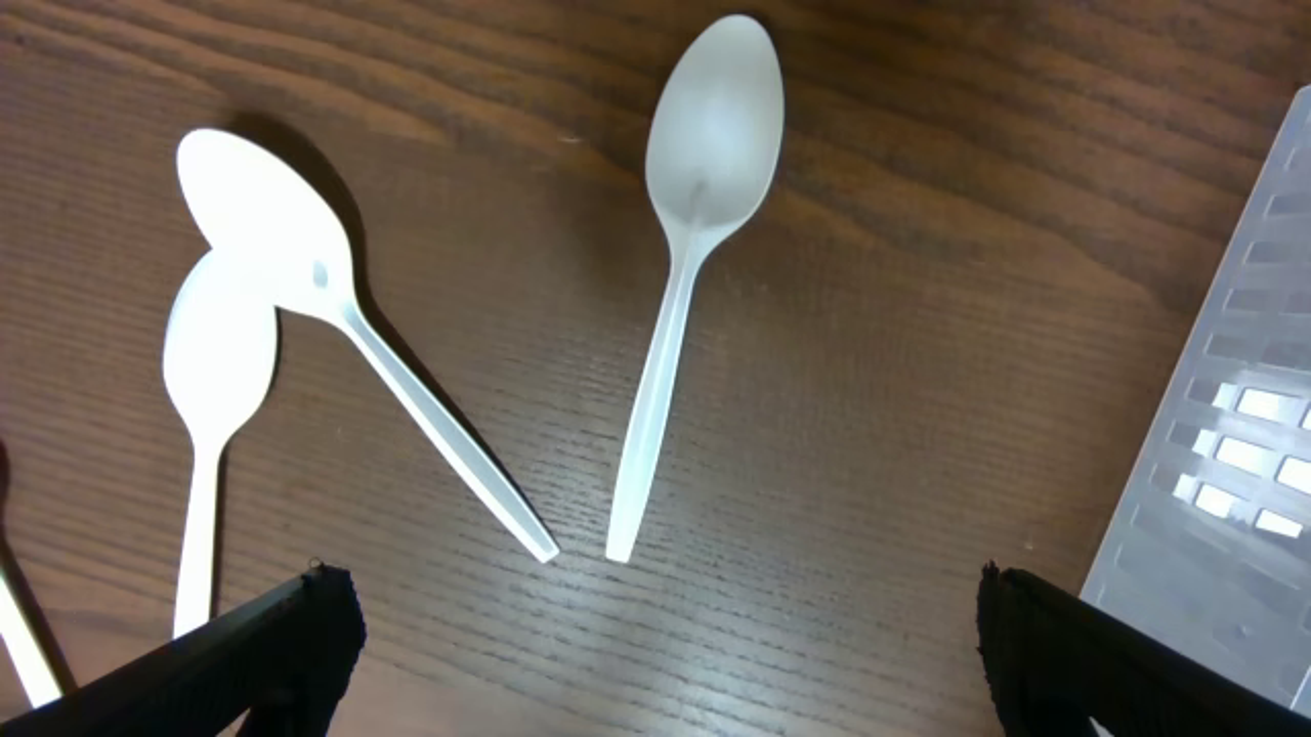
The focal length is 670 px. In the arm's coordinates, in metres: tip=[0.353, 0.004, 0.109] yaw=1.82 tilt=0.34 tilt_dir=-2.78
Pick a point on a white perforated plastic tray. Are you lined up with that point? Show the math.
White perforated plastic tray: at (1199, 574)
Going straight down, the gripper lands at: (672, 429)
Gap right in the picture ≈ 0.142 m
Gap up in the picture ≈ -0.028 m
Picture right, in the arm's axes = (cos(yaw), sin(yaw)) = (cos(1.82), sin(1.82)) = (-0.247, 0.969)
Picture up, in the arm's axes = (-sin(yaw), cos(yaw)) = (-0.969, -0.247)
Move = gap right × picture right + gap up × picture up = 0.142 × (-0.247, 0.969) + (-0.028) × (-0.969, -0.247) = (-0.008, 0.145) m
Goal = tip + move = (0.353, 0.004) + (-0.008, 0.145) = (0.345, 0.149) m
Distance to move = √((-0.008)² + 0.145²) = 0.145 m
Lined up (within 0.02 m)? 0.145 ≥ 0.02, so no
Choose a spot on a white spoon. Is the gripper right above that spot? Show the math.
White spoon: at (220, 340)
Going straight down, the gripper lands at: (672, 429)
Gap right in the picture ≈ -0.148 m
Gap up in the picture ≈ 0.027 m
Picture right, in the arm's axes = (cos(yaw), sin(yaw)) = (cos(1.82), sin(1.82)) = (-0.247, 0.969)
Picture up, in the arm's axes = (-sin(yaw), cos(yaw)) = (-0.969, -0.247)
Move = gap right × picture right + gap up × picture up = -0.148 × (-0.247, 0.969) + 0.027 × (-0.969, -0.247) = (0.010, -0.150) m
Goal = tip + move = (0.353, 0.004) + (0.010, -0.150) = (0.363, -0.146) m
Distance to move = √(0.010² + (-0.150)²) = 0.150 m
Lined up (within 0.02 m)? 0.150 ≥ 0.02, so no
